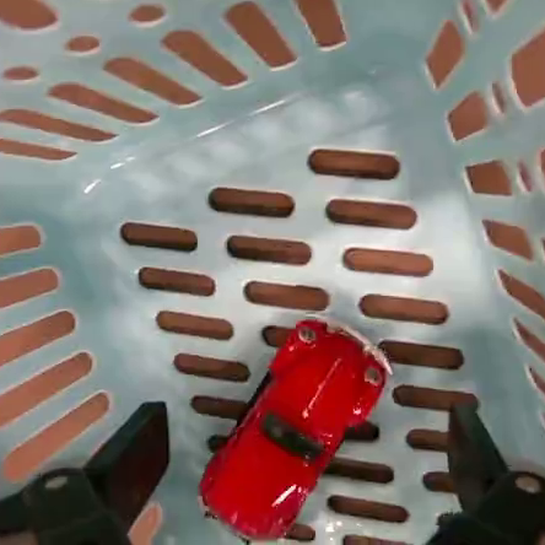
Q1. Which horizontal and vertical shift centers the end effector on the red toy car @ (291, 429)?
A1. left by 0.9 cm; down by 1.5 cm

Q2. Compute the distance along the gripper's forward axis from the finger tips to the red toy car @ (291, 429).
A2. 1.6 cm

